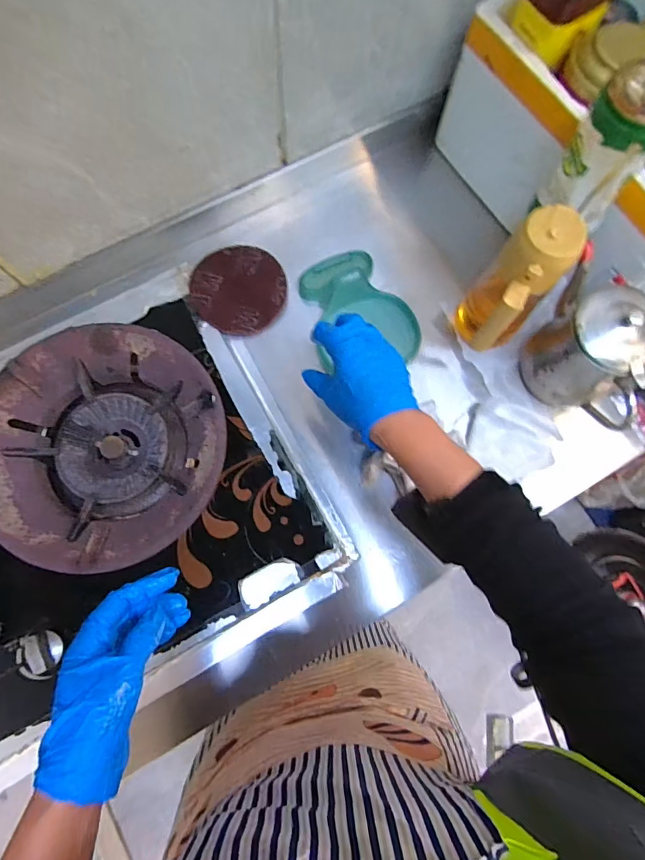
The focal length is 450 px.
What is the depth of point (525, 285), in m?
0.44
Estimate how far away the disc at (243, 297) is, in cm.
56.4
